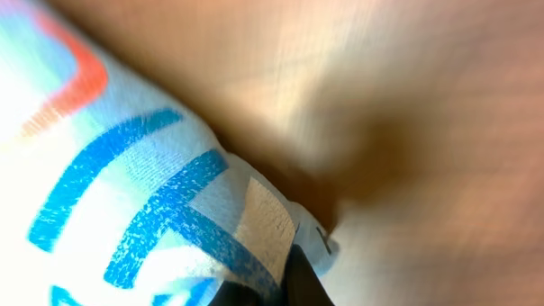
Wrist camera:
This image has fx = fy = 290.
### What's the distance from my viewpoint to the point at column 240, row 277? I need it in centimetres.
6.9 cm.

### How long would a straight line from the point at column 500, row 136 to the point at column 279, row 137 be? I need it in centimetres.
8.0 cm.

### What distance separates the point at column 189, row 69 from the camera? I need it in centimetres.
12.5 cm.

### Distance of the point at column 500, row 136 from camera < 7 cm? Reply YES or NO.
NO.

### Depth to the point at column 205, row 32, please. I need it in centimetres.
12.1 cm.

